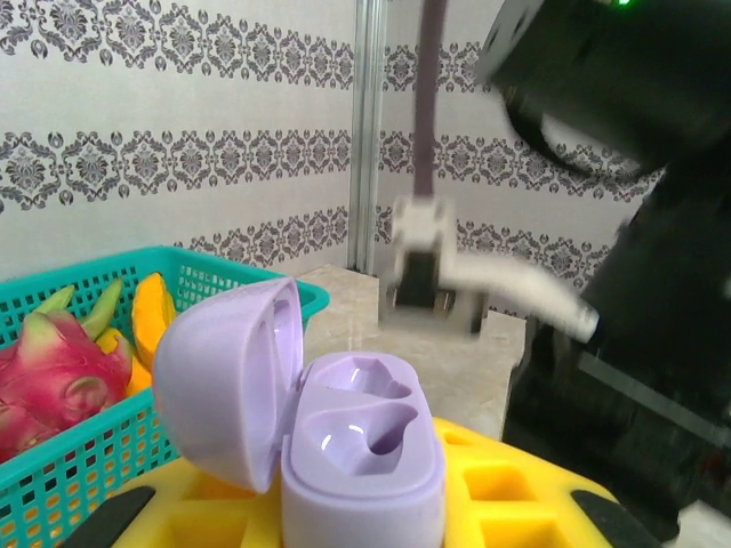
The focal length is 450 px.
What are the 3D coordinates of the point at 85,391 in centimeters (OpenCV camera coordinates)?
(-18.3, 7.6, 29.9)

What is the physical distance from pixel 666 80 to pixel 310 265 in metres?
0.69

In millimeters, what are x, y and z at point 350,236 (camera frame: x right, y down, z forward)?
(-15, -77, 854)

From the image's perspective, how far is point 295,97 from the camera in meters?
0.67

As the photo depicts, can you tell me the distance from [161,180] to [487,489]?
543 mm

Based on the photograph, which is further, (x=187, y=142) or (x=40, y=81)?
(x=187, y=142)

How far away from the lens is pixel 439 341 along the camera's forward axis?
563 mm

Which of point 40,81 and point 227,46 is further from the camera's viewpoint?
point 227,46

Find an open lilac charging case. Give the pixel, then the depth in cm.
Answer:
(360, 451), 6.3 cm

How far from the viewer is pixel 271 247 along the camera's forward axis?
27.43 inches

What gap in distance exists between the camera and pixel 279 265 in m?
0.72

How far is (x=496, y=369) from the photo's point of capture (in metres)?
0.51

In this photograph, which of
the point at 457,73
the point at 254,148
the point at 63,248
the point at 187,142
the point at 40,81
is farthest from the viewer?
the point at 457,73

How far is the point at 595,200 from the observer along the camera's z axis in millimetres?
619

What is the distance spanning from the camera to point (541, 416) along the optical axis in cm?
14.8

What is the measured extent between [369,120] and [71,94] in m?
0.47

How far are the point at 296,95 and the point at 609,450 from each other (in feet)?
2.11

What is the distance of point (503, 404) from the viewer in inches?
17.50
